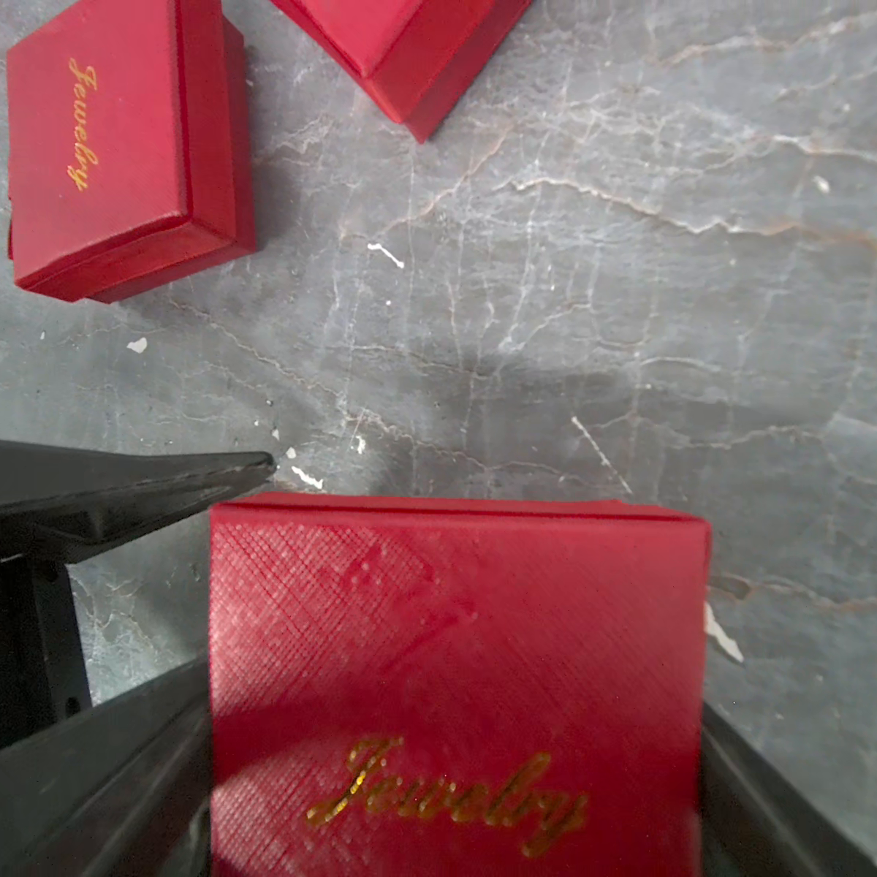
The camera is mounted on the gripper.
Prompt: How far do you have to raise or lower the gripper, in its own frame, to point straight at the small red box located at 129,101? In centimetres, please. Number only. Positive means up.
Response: 10.7

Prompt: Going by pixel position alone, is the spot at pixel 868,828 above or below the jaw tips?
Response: below

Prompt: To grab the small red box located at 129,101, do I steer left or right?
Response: left

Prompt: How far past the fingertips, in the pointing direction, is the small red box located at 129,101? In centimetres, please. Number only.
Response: 11.8

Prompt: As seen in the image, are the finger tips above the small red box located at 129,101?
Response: no

